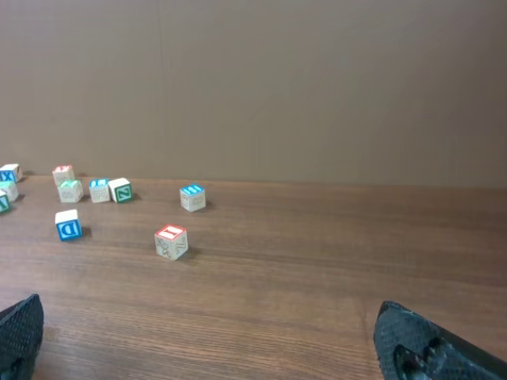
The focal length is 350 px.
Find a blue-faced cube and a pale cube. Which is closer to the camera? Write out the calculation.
Blue-faced cube: pixel (67, 221), depth ≈ 47.9 cm
Pale cube: pixel (171, 235), depth ≈ 42.8 cm
Compare the depths: 42.8 < 47.9
Answer: pale cube
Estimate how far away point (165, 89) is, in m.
0.598
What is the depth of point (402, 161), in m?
0.574
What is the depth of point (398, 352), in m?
0.084
